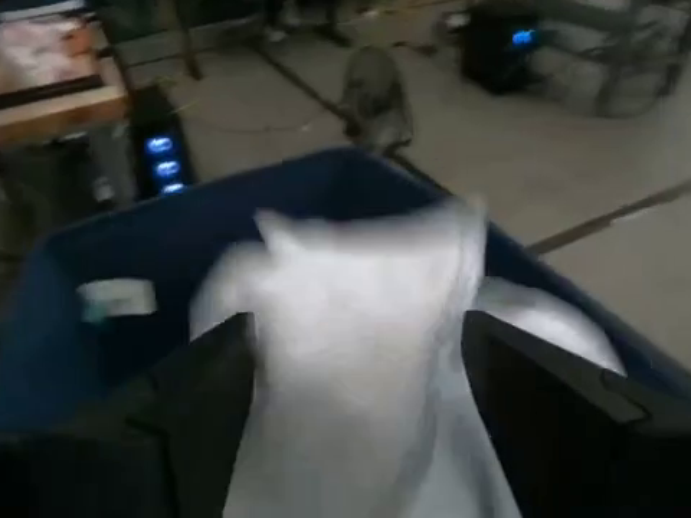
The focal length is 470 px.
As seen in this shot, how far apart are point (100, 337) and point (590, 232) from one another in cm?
206.0

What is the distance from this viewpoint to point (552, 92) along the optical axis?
298.5cm

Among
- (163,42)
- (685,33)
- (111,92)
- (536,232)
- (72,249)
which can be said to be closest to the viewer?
(72,249)

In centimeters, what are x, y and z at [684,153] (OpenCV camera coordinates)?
(172.5, -53.9, 244.6)

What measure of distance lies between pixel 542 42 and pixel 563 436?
137.29 inches

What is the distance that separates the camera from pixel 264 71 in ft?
11.97

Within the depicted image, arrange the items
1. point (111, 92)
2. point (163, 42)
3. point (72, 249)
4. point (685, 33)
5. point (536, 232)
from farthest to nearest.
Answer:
point (163, 42), point (685, 33), point (536, 232), point (111, 92), point (72, 249)

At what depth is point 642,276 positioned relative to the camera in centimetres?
182.2

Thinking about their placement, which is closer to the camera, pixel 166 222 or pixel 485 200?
pixel 166 222

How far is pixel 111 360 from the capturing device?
1.222 ft

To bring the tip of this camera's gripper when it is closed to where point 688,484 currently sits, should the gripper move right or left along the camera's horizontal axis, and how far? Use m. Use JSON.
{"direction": "right", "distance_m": 0.030}

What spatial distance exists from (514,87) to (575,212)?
132.7 cm

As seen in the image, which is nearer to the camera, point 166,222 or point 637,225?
point 166,222

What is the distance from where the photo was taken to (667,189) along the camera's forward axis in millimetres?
2236

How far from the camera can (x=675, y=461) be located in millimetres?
51

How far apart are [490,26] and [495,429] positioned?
3.37 metres

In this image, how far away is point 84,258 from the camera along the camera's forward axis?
344 mm

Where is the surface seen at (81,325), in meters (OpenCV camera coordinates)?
(-0.200, 0.051, 0.346)

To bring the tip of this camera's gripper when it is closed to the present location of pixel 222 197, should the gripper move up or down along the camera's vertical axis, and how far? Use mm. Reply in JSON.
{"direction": "up", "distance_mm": 67}

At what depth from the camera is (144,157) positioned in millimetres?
1983

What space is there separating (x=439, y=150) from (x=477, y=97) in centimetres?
73.6

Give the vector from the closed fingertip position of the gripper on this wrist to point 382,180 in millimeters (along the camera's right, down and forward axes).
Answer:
(24, -82, 275)

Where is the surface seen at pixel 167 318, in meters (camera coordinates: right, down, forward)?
(-0.149, 0.050, 0.388)

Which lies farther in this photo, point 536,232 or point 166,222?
point 536,232

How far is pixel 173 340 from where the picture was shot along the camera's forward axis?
0.40 m

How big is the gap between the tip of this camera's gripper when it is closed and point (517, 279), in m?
0.22

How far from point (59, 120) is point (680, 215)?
239.6 cm
